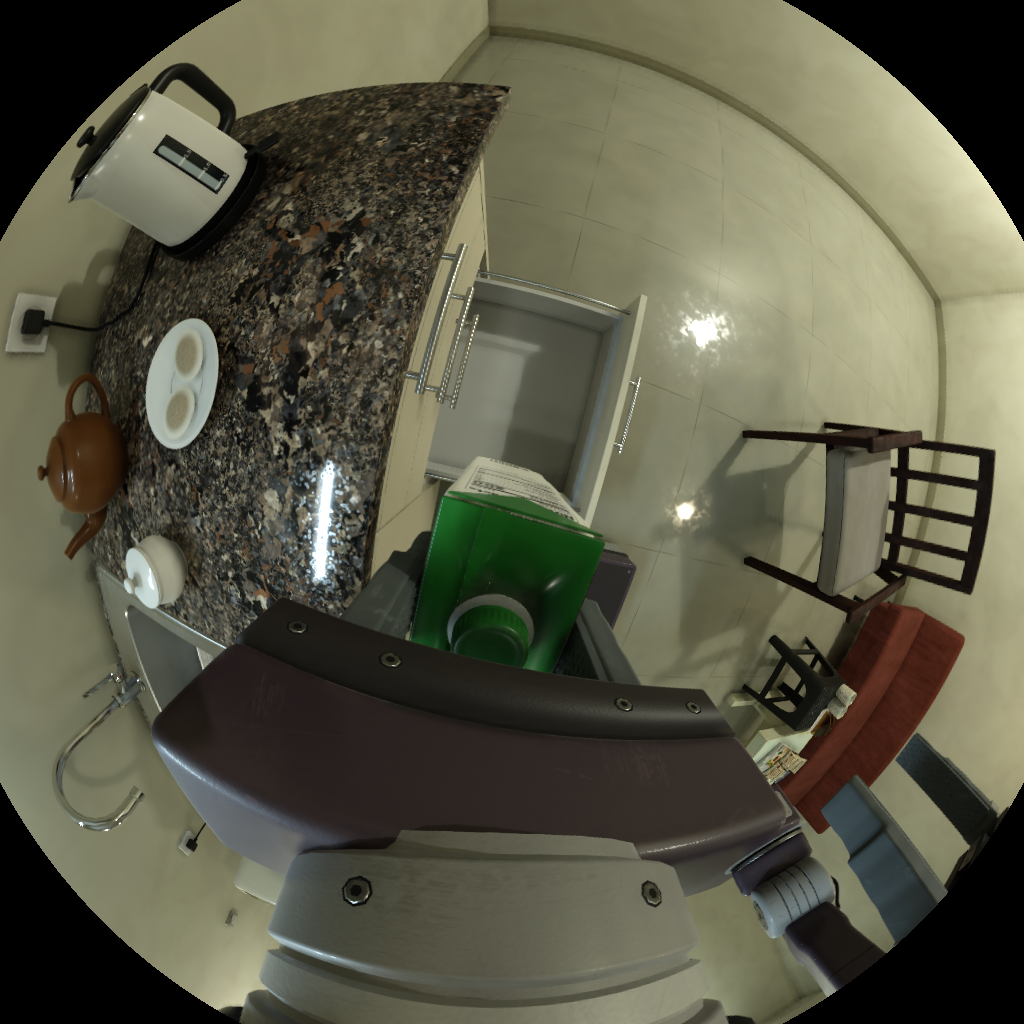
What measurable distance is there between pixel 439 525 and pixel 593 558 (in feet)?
0.17

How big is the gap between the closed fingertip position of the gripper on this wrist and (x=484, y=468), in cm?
6.1

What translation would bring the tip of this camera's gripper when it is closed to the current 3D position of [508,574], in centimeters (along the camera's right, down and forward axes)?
(0.9, -1.0, -6.6)

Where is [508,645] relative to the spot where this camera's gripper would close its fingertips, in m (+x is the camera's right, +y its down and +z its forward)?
(0.009, 0.012, -0.075)

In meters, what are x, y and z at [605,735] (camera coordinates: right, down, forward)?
(0.018, 0.043, 0.056)

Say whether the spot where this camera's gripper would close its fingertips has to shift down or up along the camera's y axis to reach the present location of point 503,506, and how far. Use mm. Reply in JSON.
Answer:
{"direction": "up", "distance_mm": 33}

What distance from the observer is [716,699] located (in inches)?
60.66

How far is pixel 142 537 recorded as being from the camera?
299 millimetres

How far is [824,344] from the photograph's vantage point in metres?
1.11

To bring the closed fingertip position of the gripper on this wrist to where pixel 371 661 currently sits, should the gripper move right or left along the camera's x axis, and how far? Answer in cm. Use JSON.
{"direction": "left", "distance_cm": 1.6}

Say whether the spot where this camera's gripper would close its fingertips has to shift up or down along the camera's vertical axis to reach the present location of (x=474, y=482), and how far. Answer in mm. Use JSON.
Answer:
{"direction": "up", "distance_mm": 43}

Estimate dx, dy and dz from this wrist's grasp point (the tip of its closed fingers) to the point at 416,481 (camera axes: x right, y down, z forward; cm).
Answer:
(-18.3, -9.3, 50.7)

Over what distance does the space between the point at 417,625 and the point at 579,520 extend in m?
0.07

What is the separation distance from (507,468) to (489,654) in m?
0.15

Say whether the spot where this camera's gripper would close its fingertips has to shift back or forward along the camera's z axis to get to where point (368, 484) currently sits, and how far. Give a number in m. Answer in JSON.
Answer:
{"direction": "forward", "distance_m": 0.116}

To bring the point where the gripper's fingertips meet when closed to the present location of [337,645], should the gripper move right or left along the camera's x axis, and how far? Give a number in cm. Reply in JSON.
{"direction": "left", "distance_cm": 2.4}

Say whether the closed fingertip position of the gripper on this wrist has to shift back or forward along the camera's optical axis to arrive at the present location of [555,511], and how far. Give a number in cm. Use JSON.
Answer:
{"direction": "back", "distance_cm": 4.4}

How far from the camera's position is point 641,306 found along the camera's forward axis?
69.0 centimetres

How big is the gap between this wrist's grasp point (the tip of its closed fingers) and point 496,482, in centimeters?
4.9

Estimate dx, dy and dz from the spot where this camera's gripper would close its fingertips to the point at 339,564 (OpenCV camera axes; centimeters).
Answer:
(-16.1, 2.1, 13.3)
